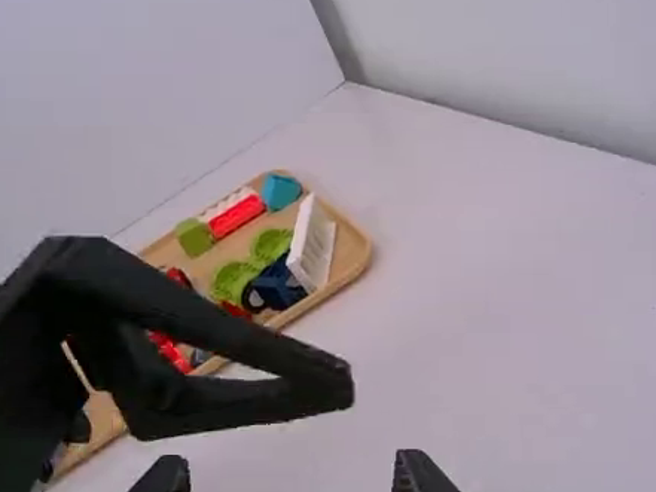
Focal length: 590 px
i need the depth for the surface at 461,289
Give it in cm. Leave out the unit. 42.0
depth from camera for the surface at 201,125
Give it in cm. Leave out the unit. 78.7
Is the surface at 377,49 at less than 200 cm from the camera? yes
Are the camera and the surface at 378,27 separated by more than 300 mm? yes
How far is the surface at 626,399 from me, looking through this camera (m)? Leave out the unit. 0.305
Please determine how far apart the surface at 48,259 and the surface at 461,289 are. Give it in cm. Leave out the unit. 32.1
